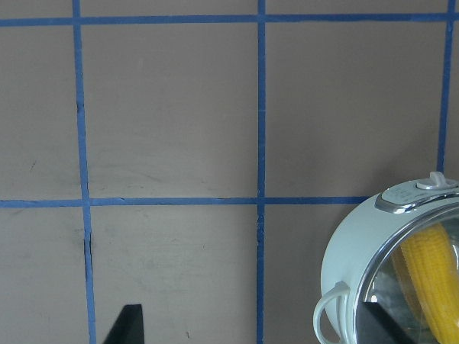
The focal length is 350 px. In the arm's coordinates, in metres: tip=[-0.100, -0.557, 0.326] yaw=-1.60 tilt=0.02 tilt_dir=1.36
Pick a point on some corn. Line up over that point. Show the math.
Corn: at (428, 252)
Where the gripper would land: (234, 201)
Offset right in the image ≈ 0.212 m
Offset up in the image ≈ -0.044 m
Image right, in the arm's axes = (cos(yaw), sin(yaw)) = (cos(-1.60), sin(-1.60)) = (-0.029, -1.000)
Image up, in the arm's axes = (-sin(yaw), cos(yaw)) = (1.000, -0.029)
Move = offset right * image right + offset up * image up = 0.212 * (-0.029, -1.000) + (-0.044) * (1.000, -0.029) = (-0.050, -0.211) m
Goal = tip + move = (-0.100, -0.557) + (-0.050, -0.211) = (-0.150, -0.768) m
Length of the move = sqrt((-0.050)^2 + (-0.211)^2) = 0.217 m
Lined up before the move (within 0.02 m)? 0.217 >= 0.02, so no
